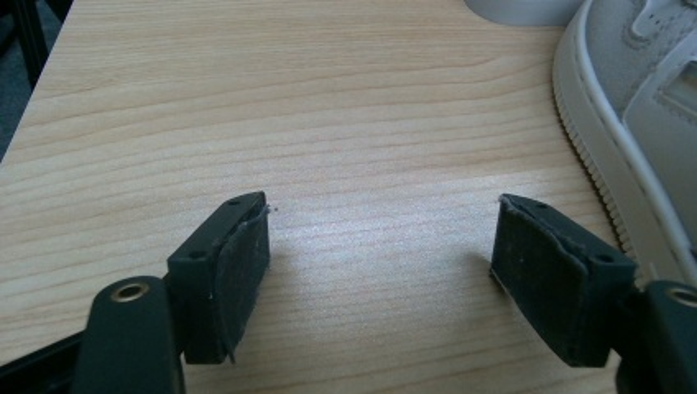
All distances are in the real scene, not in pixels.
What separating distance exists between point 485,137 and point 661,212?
0.056 metres

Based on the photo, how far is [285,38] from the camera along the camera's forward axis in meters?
0.158

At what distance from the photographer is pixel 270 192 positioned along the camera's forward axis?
0.120 m

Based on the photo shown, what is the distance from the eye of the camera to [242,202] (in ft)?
0.282

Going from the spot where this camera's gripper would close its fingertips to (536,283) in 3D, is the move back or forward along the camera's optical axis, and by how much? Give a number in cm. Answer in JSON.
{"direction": "back", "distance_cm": 3.8}

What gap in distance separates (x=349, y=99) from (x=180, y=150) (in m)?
0.066

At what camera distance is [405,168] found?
0.125 m

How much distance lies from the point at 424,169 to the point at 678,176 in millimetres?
66

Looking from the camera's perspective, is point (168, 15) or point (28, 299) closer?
point (28, 299)

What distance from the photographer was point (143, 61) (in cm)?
15.0

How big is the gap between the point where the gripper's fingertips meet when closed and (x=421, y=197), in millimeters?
17

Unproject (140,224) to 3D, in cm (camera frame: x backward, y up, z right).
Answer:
(-11.4, -0.9, -6.7)

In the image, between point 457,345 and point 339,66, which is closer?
point 457,345

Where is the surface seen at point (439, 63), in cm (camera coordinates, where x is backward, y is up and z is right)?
(-15.0, 5.7, 3.8)

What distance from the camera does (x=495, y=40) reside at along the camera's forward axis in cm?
15.8

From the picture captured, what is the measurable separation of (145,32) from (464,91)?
0.143m

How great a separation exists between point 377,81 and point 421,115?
0.025 metres

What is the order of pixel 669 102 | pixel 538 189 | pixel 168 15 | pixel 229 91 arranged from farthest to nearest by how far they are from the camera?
pixel 168 15, pixel 229 91, pixel 538 189, pixel 669 102

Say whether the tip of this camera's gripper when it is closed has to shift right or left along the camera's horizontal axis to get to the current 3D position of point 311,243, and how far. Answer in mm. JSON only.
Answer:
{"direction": "left", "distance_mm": 21}

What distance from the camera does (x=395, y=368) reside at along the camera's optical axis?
0.310 ft

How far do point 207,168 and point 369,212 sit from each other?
0.058m

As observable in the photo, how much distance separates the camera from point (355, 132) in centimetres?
13.2

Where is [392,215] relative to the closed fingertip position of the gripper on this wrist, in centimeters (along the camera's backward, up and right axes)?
(-0.2, 0.1, 0.4)

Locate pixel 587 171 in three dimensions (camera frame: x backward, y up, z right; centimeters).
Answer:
(-12.4, 0.9, 8.3)

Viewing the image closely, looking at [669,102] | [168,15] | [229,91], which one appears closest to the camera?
[669,102]

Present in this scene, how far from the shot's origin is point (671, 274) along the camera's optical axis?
9.1 centimetres
